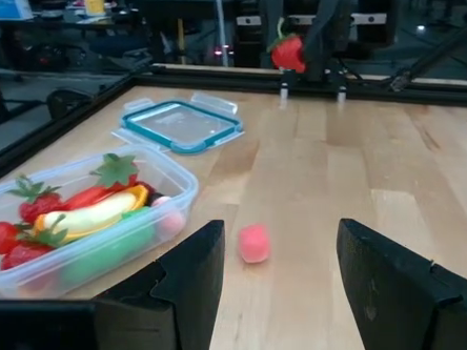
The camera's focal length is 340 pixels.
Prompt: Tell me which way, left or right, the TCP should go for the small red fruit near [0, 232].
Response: left

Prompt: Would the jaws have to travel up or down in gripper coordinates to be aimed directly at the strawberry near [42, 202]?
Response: down

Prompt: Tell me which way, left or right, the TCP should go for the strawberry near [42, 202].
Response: left

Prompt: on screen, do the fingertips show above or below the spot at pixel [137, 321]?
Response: above

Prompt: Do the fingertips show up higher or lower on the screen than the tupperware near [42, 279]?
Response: higher

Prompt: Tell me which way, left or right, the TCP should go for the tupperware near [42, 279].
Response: left

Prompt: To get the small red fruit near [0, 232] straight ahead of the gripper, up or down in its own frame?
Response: down

